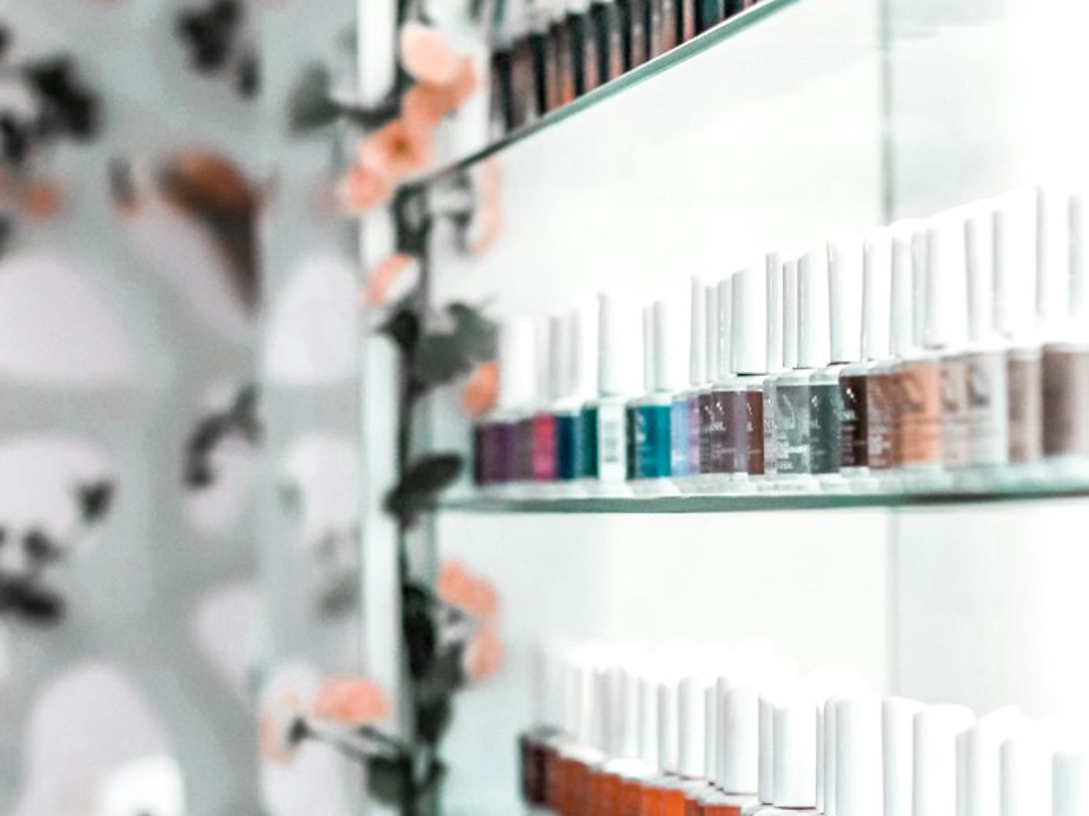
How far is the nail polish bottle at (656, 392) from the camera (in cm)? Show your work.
Edges: (650, 303), (650, 480)
Physical size ≈ 6.7 cm
Size in the image = 480 - 303 = 177 px
Focal length ≈ 5560 px
Distance = focal length × physical size / size in the image = 5560 × 6.7 / 177 = 210.5 cm
